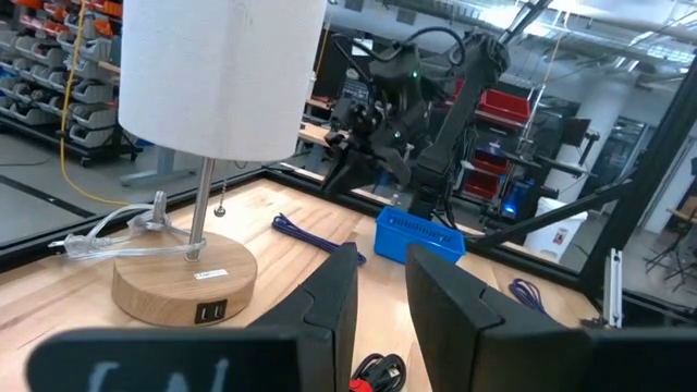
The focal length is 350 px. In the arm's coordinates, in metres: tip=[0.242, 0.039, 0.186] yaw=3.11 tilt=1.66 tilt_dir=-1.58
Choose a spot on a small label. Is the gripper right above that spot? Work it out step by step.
Small label: pixel (216, 272)
Where the gripper would land: below the picture
Gap right in the picture ≈ -0.106 m
Gap up in the picture ≈ 0.233 m
Picture right, in the arm's axes = (cos(yaw), sin(yaw)) = (cos(3.11), sin(3.11)) = (-1.000, 0.032)
Picture up, in the arm's axes = (-sin(yaw), cos(yaw)) = (-0.032, -1.000)
Move = gap right × picture right + gap up × picture up = -0.106 × (-1.000, 0.032) + 0.233 × (-0.032, -1.000) = (0.099, -0.236) m
New position = tip + move = (0.242, 0.039) + (0.099, -0.236) = (0.341, -0.197) m
Distance to move = √(0.099² + (-0.236)²) = 0.256 m
Lined up (within 0.02 m)? 0.256 ≥ 0.02, so no
